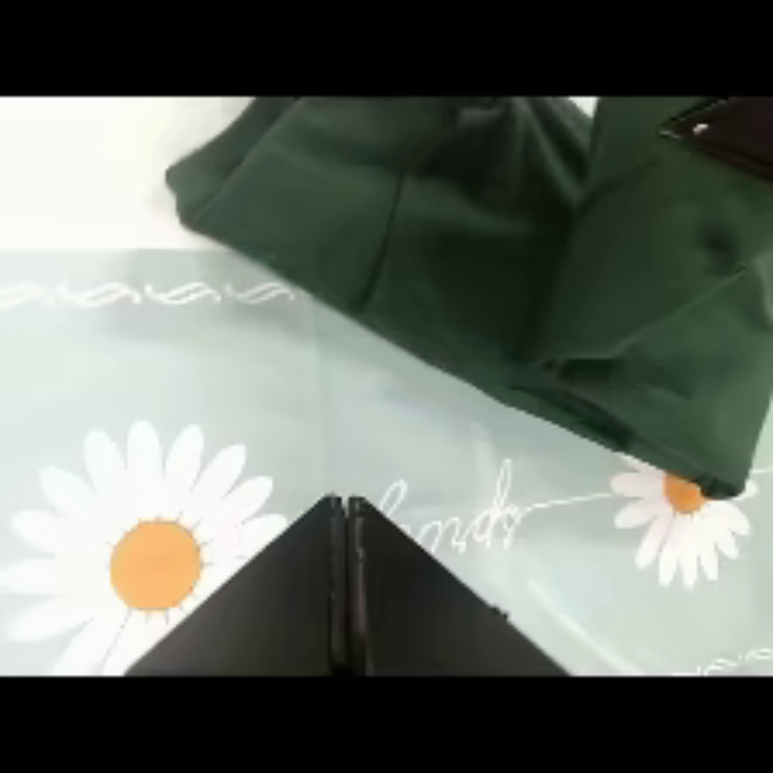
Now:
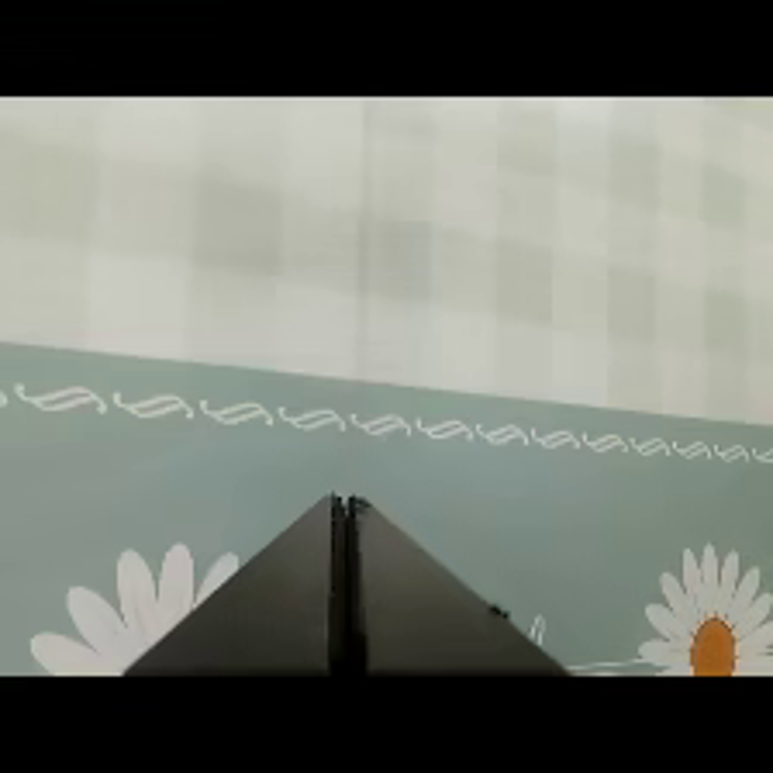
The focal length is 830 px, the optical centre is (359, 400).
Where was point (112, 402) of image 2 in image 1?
[58, 293]
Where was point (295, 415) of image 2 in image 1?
[243, 291]
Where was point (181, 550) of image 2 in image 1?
[145, 428]
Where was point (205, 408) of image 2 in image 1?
[152, 292]
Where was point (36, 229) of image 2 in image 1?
out of view
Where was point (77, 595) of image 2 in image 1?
[51, 477]
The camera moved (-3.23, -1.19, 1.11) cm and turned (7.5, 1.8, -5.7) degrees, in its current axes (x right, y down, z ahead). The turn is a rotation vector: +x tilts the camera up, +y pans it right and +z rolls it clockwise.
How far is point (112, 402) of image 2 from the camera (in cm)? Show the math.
Same point in image 1: (58, 293)
Lens distortion: small
With the camera's turn undone = (58, 293) rotated by (-7.5, -1.8, 5.7) degrees = (38, 371)
Shift in x = 38 − 112 = -74 px
Pixels from centre = 38 − 359 = -321 px
Depth = (focal length × move right − pixels from centre × move ahead) / shift = (830 × (-3.23) − (-321) × 1.11) / (-74) = (-2680.9 − (-356.31)) / (-74) = -2324.59 / (-74) = 31.4 cm
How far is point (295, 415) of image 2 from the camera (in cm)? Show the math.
Same point in image 1: (243, 291)
Lens distortion: small
With the camera's turn undone = (243, 291) rotated by (-7.5, -1.8, 5.7) degrees = (224, 388)
Shift in x = 224 − 295 = -71 px
Pixels from centre = 224 − 359 = -135 px
Depth = (focal length × move right − pixels from centre × move ahead) / shift = (830 × (-3.23) − (-135) × 1.11) / (-71) = (-2680.9 − (-149.85)) / (-71) = -2531.05 / (-71) = 35.6 cm
